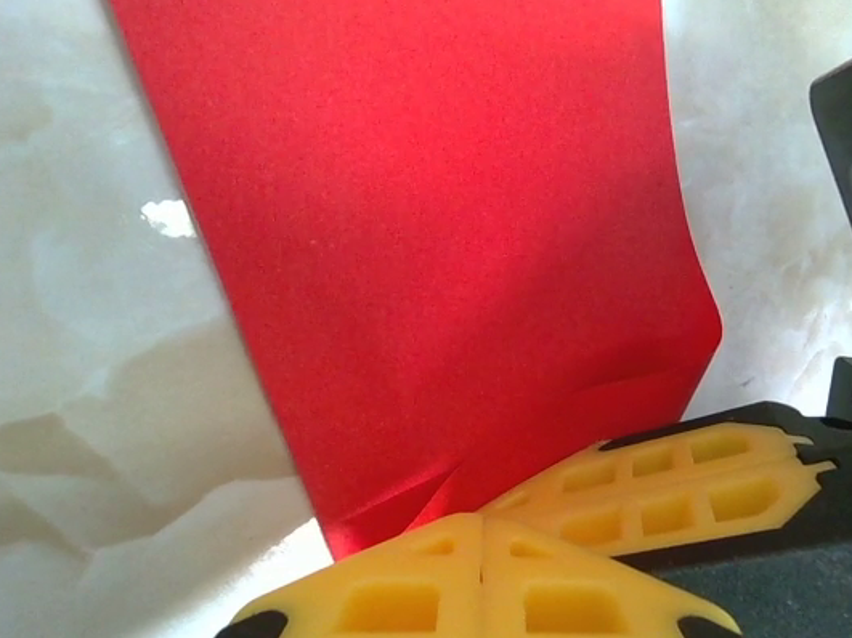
Lining my fingers up with the paper plane at pixel column 458, row 215 takes a sideways move of 0.5 cm left.
The remaining forward travel before the fingers are even with the paper plane at pixel column 458, row 215 is 3.3 cm.
